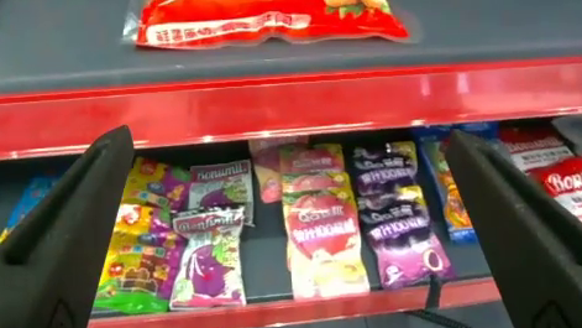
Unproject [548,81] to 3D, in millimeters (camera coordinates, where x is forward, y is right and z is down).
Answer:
(282, 171, -55)

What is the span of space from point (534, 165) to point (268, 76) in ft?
2.11

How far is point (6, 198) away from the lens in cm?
64.7

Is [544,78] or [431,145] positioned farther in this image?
[431,145]

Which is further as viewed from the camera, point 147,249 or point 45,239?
point 147,249

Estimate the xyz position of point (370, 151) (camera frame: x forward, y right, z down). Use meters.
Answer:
(0.738, 0.141, -0.021)

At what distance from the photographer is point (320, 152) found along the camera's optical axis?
0.73 m

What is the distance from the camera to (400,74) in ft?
0.86

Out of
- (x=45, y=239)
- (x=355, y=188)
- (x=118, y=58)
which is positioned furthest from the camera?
(x=355, y=188)

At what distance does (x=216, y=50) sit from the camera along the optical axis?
0.26 meters

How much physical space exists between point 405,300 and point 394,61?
457 mm

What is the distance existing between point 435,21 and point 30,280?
295 millimetres

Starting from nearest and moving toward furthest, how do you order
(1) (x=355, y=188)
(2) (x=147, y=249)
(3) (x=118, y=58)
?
1. (3) (x=118, y=58)
2. (2) (x=147, y=249)
3. (1) (x=355, y=188)

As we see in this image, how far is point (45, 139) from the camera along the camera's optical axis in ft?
0.81

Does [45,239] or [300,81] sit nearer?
[45,239]

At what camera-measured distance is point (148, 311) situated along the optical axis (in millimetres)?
548

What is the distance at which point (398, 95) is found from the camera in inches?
10.55

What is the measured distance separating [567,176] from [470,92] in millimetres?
548

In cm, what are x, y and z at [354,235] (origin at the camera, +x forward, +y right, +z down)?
(62.3, 9.5, 10.9)

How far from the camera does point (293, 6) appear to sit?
258mm

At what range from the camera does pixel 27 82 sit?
0.776ft

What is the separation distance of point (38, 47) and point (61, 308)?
24.4 centimetres

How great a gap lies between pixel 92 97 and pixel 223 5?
10.0cm
